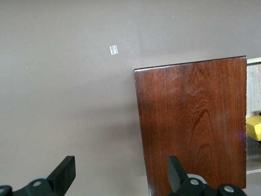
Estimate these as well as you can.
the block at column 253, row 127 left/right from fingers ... right: 34.6 cm
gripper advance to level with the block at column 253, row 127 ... 26.5 cm
